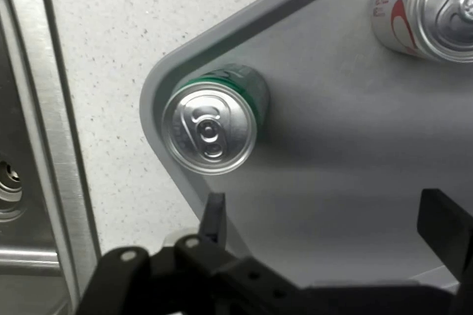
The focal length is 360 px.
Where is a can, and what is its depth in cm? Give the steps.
Position in the image: (215, 111)
Edges: (169, 99), (257, 133)
Size in pixels = sqrt((257 - 169)**2 + (133 - 99)**2) = 94 px
True size ~ 5.2 cm
Distance from the camera = focal length * true size / size in pixels = 360 * 5.2 / 94 = 19.9 cm
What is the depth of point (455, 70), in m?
0.277
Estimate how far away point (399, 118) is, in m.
0.293
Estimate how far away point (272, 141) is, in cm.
30.9
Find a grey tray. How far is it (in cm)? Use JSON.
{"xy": [392, 123], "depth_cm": 29.5}
